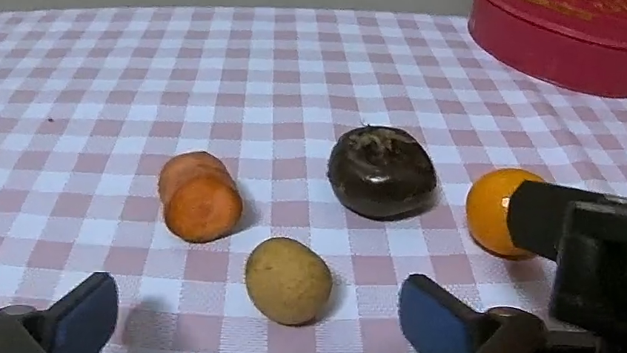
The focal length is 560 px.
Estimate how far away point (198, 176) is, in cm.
19.6
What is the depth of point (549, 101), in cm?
29.4
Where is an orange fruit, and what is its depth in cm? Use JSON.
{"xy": [488, 200], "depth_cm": 18.7}
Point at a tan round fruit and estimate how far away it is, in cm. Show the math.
Location: (290, 284)
Endpoints: (250, 254), (322, 309)
Apparent span = sqrt((322 - 250)**2 + (309 - 254)**2) = 91 px
Real span ~ 2.8 cm
Distance = focal length * real span / apparent span = 560 * 2.8 / 91 = 17.2 cm
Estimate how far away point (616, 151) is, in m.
0.25
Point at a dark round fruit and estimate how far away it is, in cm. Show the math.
Location: (380, 173)
Endpoints: (327, 173), (435, 173)
Apparent span = 435 - 327 = 108 px
Real span ~ 4.2 cm
Distance = focal length * real span / apparent span = 560 * 4.2 / 108 = 21.8 cm
